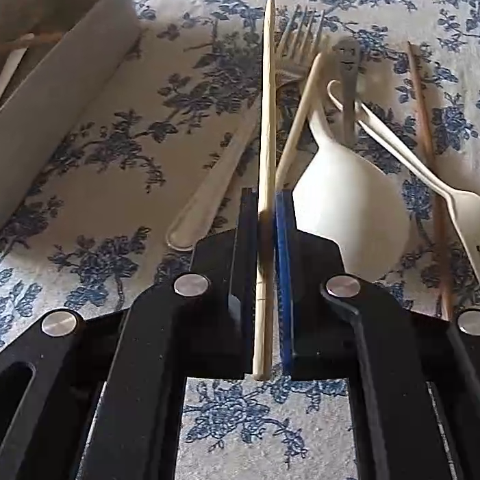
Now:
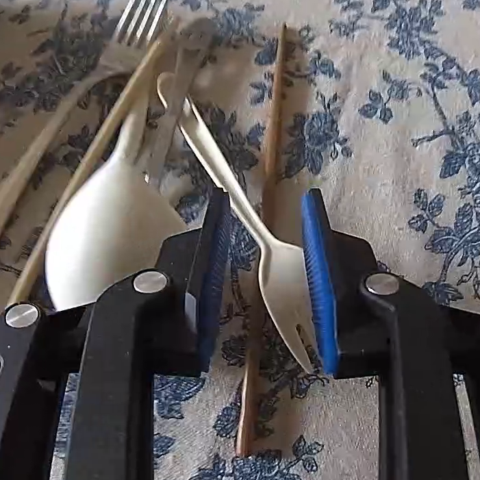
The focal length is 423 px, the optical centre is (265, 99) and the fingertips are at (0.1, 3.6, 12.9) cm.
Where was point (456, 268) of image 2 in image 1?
out of view
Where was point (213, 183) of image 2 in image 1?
[394, 158]
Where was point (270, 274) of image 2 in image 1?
[457, 216]
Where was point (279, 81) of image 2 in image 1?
[418, 85]
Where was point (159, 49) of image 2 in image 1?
[321, 61]
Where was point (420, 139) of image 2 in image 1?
out of view
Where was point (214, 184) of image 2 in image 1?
[395, 159]
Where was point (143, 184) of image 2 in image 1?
[360, 159]
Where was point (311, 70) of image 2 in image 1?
[436, 76]
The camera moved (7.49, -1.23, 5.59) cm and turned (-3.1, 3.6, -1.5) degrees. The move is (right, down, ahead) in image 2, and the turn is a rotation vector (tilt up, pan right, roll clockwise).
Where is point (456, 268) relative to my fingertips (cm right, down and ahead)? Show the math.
Same point in image 1: out of view, so can't triangulate
Depth by eye ≈ 14.8 cm
Right of the camera ≈ 7.7 cm
Down from the camera ≈ 6.8 cm
From the fingertips = (right, down, depth) − fingertips = (7.7, 6.8, 14.8) − (0.1, 3.6, 12.9) = (7.6, 3.2, 1.9) cm
Is that point where the fingertips would close? no
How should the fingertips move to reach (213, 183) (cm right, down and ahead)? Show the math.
Same point in image 1: (394, 158)
Lens distortion: small
Without the rotation = (394, 158) rotated by (3.1, -3.6, 1.5) degrees = (364, 137)
Disparity in x = 364 − 213 = 151 px
Pixels from centre = 364 − 265 = 99 px
Depth = (focal length × move right − pixels from centre × move ahead) / disparity = (423 × 7.49 − 99 × 5.59) / 151 = (3168.27 − 553.41) / 151 = 2614.86 / 151 = 17.3 cm
Right of the camera = (x − centre x) × depth / focal length = (213 − 265) × 17.3 / 423 = -2.1 cm
Down from the camera = (y − centre y) × depth / focal length = (183 − 99) × 17.3 / 423 = 3.4 cm
From the fingertips = (right, down, depth) − fingertips = (-2.1, 3.4, 17.3) − (0.1, 3.6, 12.9) = (-2.2, -0.2, 4.4) cm
Is that point where the fingertips would close? no
